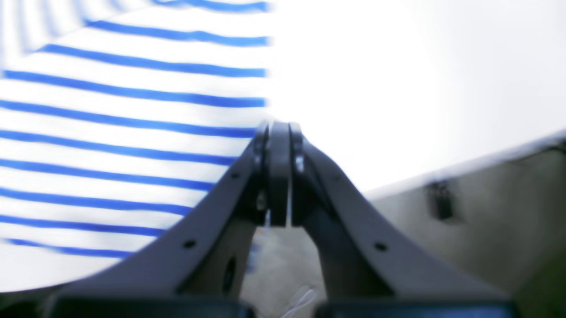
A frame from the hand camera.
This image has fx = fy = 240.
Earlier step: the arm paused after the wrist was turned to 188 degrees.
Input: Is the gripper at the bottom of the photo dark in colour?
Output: Yes, it's black.
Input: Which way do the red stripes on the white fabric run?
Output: The stripes are blue, not red, and they run mostly from side to side.
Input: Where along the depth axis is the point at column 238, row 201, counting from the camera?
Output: About 73 millimeters.
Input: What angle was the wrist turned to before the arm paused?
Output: 188 degrees
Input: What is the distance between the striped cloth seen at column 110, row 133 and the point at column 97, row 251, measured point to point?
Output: About 74 millimeters.
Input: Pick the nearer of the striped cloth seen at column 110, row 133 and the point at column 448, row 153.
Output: The striped cloth seen at column 110, row 133.
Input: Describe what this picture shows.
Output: A gripper reaches over a pale tabletop beside a piece of striped fabric, with the floor visible past the table's edge.
